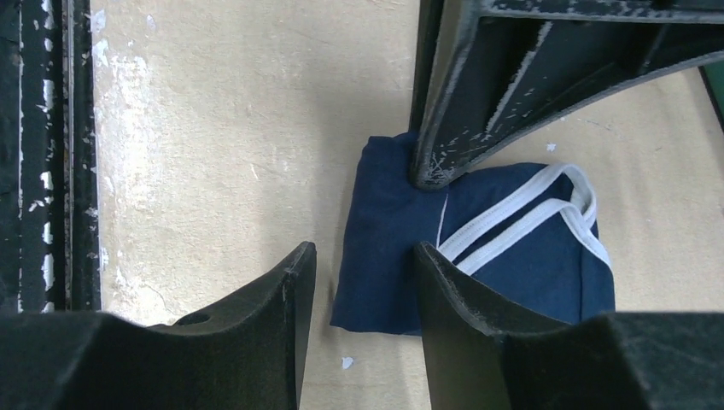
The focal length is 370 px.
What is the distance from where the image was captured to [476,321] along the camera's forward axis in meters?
0.071

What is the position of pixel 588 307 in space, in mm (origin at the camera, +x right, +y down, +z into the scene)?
(116, 50, 194)

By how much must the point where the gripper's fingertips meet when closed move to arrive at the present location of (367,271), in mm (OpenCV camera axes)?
(1, 10, 7)

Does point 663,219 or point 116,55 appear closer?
point 116,55

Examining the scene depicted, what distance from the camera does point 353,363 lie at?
17.0cm

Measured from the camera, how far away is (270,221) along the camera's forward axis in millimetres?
169

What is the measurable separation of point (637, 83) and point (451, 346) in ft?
0.341

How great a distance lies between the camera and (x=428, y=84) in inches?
5.20

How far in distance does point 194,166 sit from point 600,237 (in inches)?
8.77

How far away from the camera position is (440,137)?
5.39 inches

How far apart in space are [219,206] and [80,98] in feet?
0.238

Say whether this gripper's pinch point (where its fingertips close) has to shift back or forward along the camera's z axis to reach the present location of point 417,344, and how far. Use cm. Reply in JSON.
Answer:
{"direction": "forward", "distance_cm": 2.9}

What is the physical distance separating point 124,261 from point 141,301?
0.70 inches

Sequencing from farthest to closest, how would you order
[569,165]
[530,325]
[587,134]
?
[587,134] → [569,165] → [530,325]

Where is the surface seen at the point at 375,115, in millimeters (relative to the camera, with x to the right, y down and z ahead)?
(3, -49, 189)

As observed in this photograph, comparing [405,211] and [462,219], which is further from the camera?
[462,219]

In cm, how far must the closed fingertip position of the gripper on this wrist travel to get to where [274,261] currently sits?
4.5

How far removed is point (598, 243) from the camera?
19.9 cm

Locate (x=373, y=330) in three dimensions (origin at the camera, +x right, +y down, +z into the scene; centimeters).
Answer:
(0.2, 5.1, 15.7)

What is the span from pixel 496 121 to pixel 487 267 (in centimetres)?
7.9

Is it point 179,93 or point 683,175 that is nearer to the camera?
point 179,93

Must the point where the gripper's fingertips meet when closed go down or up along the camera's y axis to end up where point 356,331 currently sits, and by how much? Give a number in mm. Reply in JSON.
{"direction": "down", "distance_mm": 35}

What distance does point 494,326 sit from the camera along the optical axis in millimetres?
67

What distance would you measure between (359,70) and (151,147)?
0.104m

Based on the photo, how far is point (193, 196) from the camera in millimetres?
162

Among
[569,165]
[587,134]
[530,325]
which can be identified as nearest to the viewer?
[530,325]

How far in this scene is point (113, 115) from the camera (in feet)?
0.518
